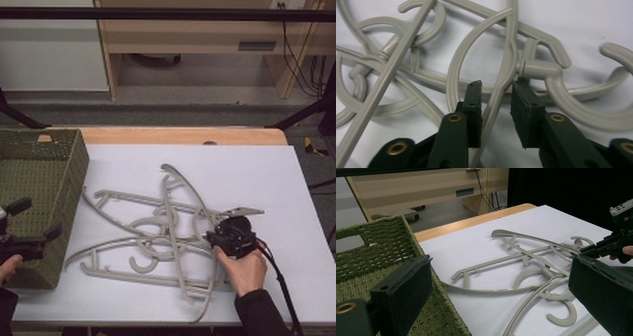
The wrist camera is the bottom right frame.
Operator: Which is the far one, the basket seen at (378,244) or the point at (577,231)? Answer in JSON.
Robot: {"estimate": "point at (577,231)"}
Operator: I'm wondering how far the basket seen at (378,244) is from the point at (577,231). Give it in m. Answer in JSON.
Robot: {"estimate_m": 0.593}
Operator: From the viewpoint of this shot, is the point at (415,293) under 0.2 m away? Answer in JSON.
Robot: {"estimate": true}
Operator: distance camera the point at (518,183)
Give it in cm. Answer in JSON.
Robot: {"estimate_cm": 142.9}
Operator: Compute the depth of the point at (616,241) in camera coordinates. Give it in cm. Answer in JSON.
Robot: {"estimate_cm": 31.2}
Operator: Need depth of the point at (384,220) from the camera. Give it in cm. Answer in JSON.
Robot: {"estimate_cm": 30.9}
